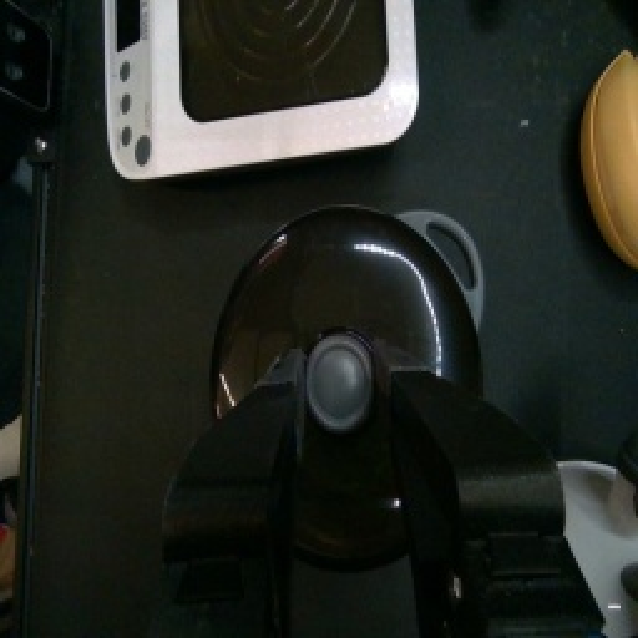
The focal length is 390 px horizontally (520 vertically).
Input: Find the depth of the spot at pixel x=335, y=168.
Options: 45.0cm | 26.2cm
Output: 26.2cm
Input: quick q: the spot at pixel x=497, y=395 under 10cm from the cam?
Options: Yes | No
Output: No
Input: Could you work out the distance between the spot at pixel x=497, y=395 and the spot at pixel x=198, y=399?
Options: 42.5cm | 9.0cm | 19.6cm | 92.2cm
Output: 19.6cm
Input: How far is the spot at pixel x=198, y=399 from where the picture was taken?
Options: 15.4cm | 83.9cm | 47.7cm | 27.1cm
Output: 27.1cm
